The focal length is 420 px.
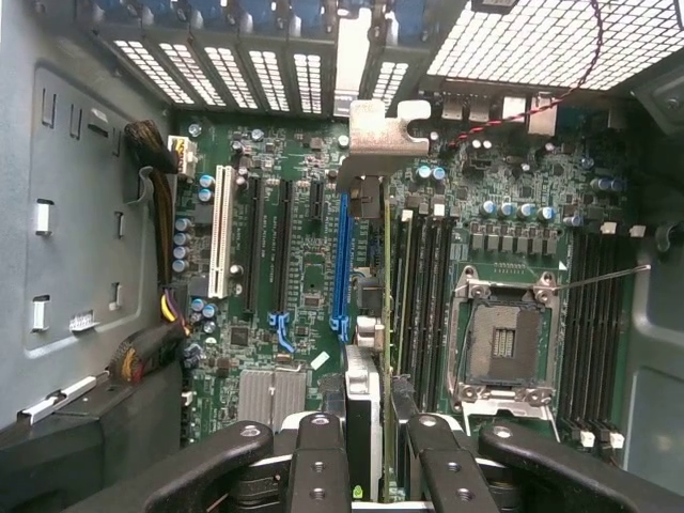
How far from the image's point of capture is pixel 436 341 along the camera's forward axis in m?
0.29

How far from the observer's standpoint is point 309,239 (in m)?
0.29

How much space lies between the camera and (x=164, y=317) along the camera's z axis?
263mm

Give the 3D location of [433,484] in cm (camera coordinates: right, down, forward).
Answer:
(1.8, 4.2, 7.9)

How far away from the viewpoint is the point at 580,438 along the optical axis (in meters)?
0.28

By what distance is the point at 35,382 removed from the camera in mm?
166

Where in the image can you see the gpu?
(363, 204)

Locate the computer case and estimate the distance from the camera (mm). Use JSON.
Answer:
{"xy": [65, 213], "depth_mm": 179}

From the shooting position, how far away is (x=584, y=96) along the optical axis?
0.26 meters

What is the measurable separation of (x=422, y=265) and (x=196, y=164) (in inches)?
6.55

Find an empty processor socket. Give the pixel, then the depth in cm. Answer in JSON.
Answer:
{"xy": [506, 339], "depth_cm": 29.2}

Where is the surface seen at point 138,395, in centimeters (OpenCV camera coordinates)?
(-10.1, 6.7, 20.8)

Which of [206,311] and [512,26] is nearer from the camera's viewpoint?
[512,26]

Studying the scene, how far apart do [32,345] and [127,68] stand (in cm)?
14.3

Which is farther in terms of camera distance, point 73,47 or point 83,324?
point 83,324

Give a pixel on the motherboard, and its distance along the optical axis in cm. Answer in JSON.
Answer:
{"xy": [289, 277], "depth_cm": 28.6}

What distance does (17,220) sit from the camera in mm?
151

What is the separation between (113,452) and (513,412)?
0.24 meters

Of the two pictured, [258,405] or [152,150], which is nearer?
[152,150]

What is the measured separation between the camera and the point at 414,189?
28.8cm

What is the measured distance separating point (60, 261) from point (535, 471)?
19.0 cm
